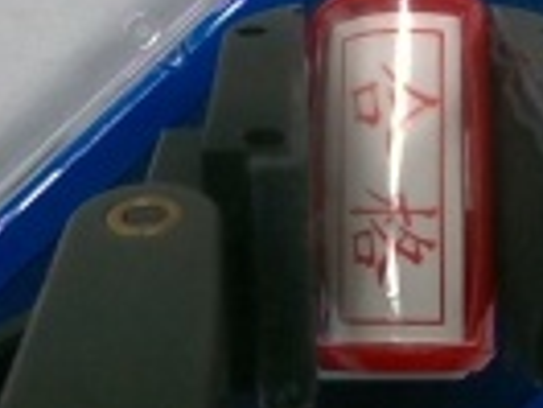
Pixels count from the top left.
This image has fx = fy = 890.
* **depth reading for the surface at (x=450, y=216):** 10 centimeters
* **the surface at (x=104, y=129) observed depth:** 13 centimeters
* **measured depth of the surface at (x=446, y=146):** 10 centimeters
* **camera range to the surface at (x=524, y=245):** 9 centimeters
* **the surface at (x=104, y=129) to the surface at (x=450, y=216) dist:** 6 centimeters
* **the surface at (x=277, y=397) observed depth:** 9 centimeters
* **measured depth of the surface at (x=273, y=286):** 9 centimeters
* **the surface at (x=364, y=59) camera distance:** 11 centimeters
